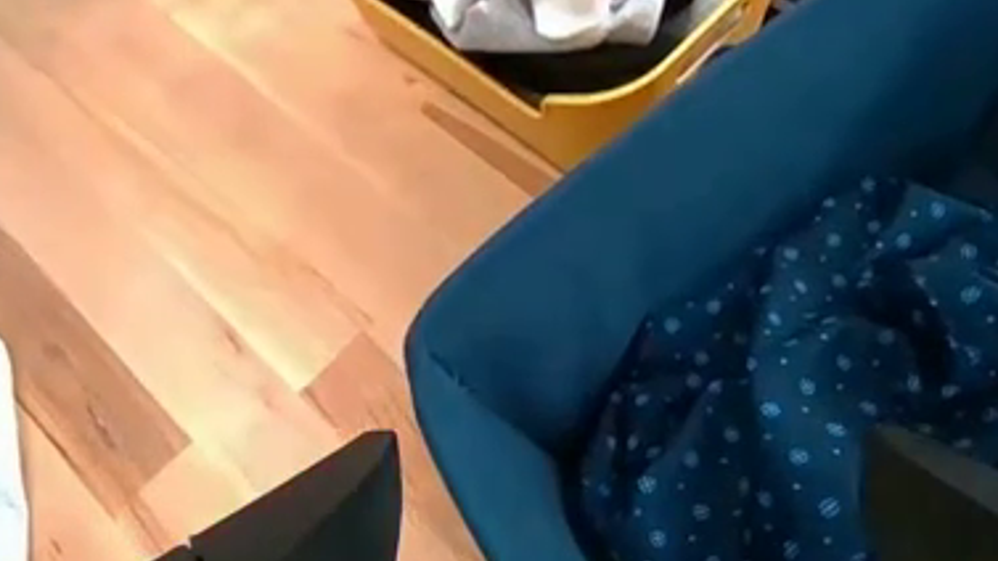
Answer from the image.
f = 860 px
end effector approach offset of the dark blue bin at (575, 258) (mm):
153
end effector approach offset of the navy dotted cloth at (972, 419) (mm):
116
the navy dotted cloth at (972, 419) left or right of hand:
right
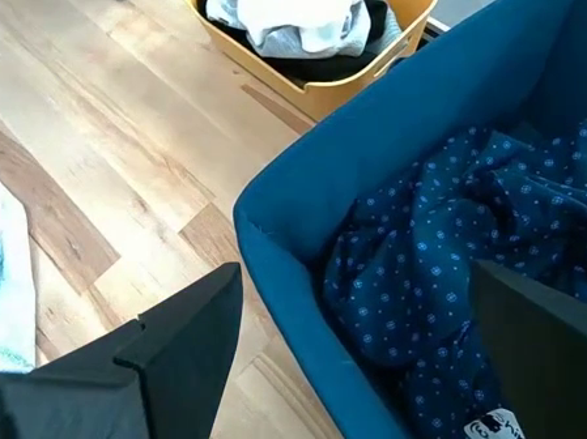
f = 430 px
end effector approach offset of the navy dotted cloth at (511, 256) (mm):
114
the navy dotted cloth at (511, 256) left or right of hand:
right
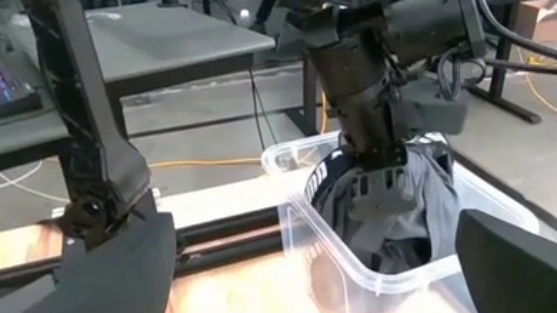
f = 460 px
end effector approach offset of the grey cloth at (433, 213) (mm):
291
the grey cloth at (433, 213) left or right of hand:
right
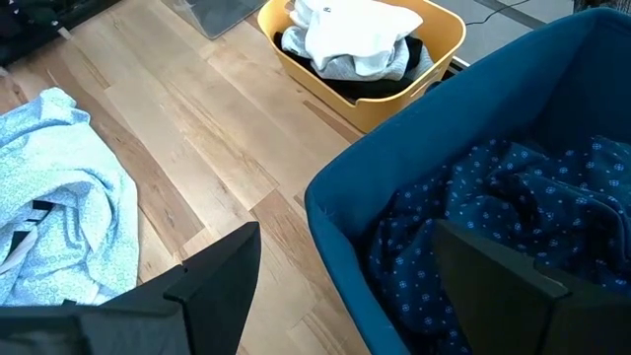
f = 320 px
end effector approach offset of the navy dotted cloth at (513, 208) (mm):
101
the navy dotted cloth at (513, 208) left or right of hand:
right
